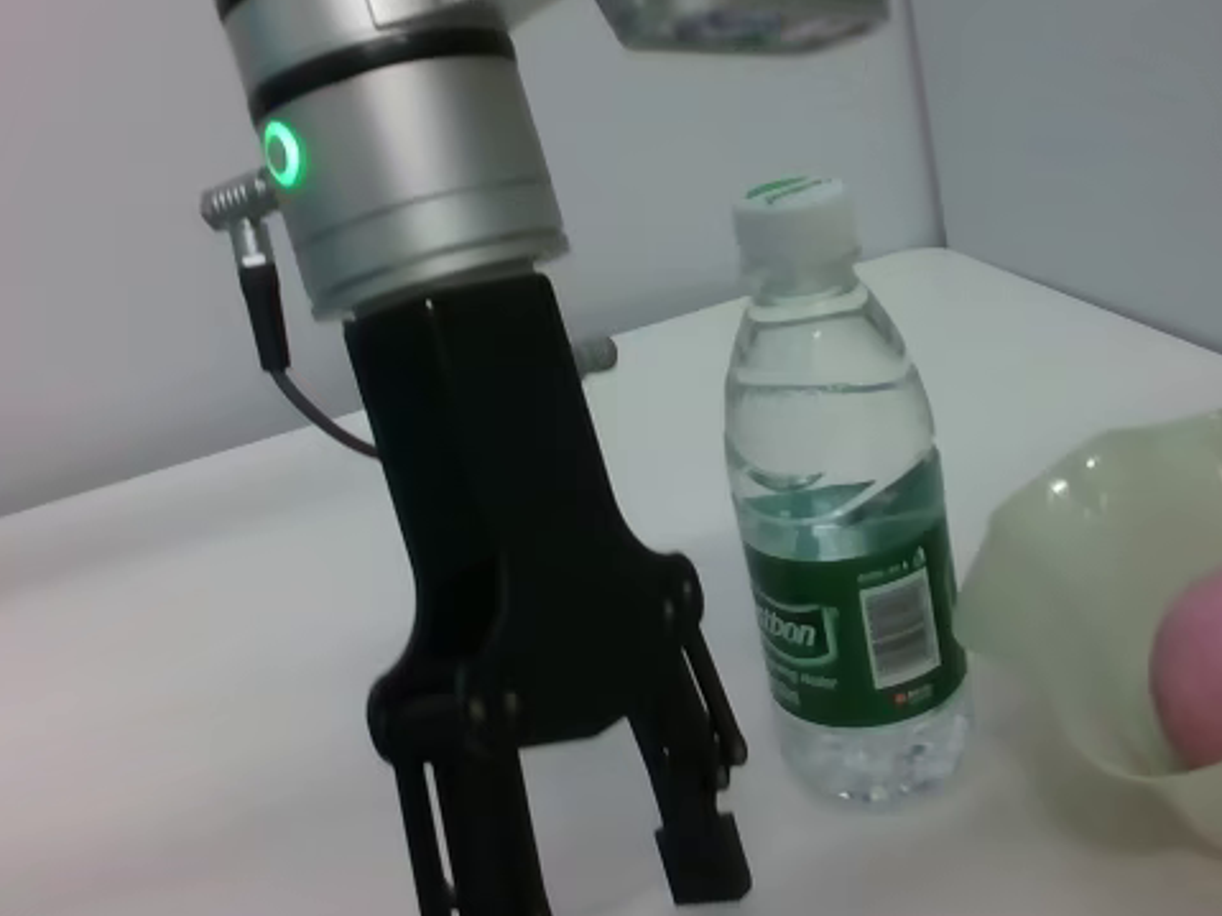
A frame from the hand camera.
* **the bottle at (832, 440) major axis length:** 180 mm.
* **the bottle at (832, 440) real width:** 57 mm.
